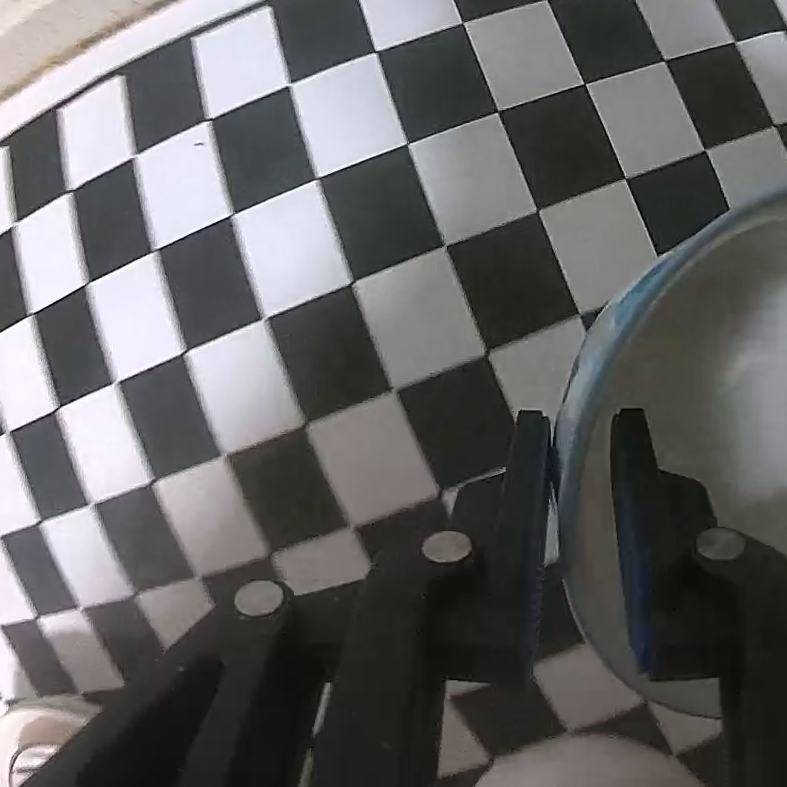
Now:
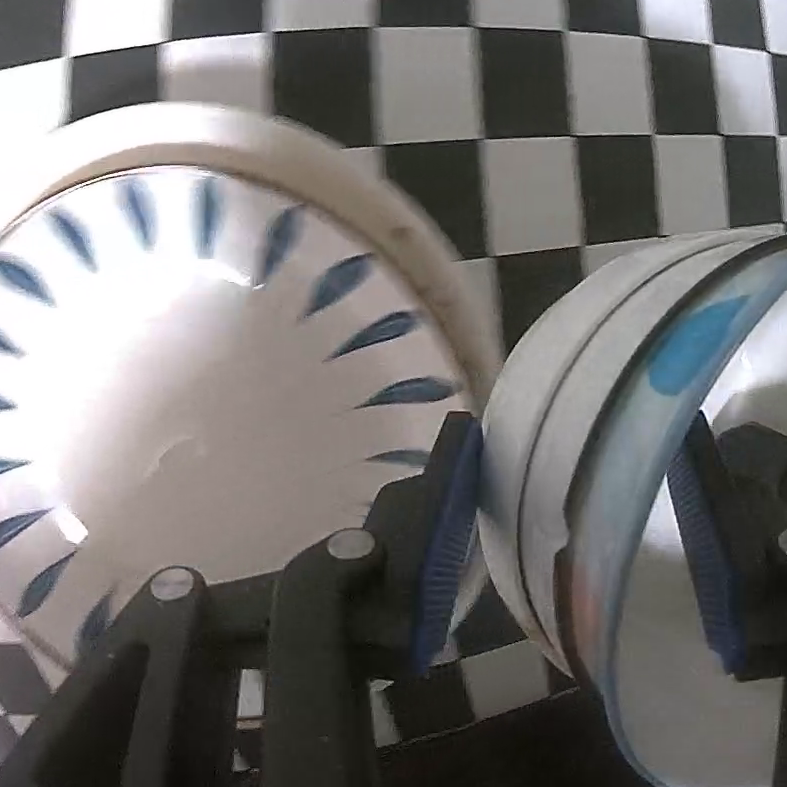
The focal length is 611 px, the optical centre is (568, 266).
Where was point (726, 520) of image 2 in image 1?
on the gripper
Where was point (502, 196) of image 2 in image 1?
hidden
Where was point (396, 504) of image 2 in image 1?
on the gripper
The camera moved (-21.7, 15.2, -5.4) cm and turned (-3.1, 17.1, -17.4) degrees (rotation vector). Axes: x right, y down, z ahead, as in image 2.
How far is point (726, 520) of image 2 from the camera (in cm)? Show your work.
In image 1: it moves with the camera, so can't triangulate
Depth by eye: about 8.0 cm
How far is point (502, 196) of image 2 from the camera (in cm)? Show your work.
In image 1: hidden, so can't triangulate
Depth by eye: about 21.2 cm
